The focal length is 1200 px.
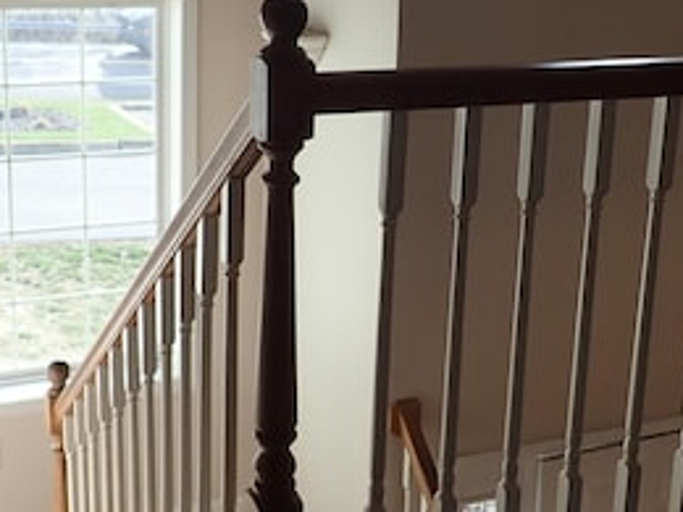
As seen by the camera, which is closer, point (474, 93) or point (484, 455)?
point (474, 93)

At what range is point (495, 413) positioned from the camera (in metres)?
4.20

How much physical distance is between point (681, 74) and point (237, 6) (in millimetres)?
3109

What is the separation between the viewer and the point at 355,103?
5.02 feet

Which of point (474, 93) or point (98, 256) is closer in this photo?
point (474, 93)

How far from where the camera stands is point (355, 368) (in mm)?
4157

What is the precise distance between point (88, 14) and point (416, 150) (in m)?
1.54

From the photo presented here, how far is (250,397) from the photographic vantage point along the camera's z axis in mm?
4990

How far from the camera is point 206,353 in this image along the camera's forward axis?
6.87ft

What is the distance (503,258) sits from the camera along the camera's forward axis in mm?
4024

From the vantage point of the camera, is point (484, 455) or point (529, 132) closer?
point (529, 132)

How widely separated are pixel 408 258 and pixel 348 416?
26.0 inches

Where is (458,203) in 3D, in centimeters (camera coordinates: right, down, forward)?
(16, -7, 162)

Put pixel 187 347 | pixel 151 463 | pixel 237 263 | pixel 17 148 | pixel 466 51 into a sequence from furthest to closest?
pixel 17 148, pixel 466 51, pixel 151 463, pixel 187 347, pixel 237 263

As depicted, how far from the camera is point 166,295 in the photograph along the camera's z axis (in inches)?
91.4

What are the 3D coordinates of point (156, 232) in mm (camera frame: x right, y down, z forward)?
(-757, -99, 4918)

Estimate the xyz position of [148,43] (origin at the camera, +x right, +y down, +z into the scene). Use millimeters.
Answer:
(-750, -828, 4636)

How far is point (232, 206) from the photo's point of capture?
177 centimetres

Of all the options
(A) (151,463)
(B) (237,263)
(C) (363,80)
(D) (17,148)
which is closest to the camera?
(C) (363,80)

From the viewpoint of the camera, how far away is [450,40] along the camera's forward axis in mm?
3745

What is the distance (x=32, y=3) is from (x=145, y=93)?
1.89ft

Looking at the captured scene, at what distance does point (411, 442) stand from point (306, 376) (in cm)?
72

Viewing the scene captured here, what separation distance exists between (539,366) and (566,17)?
1200 millimetres
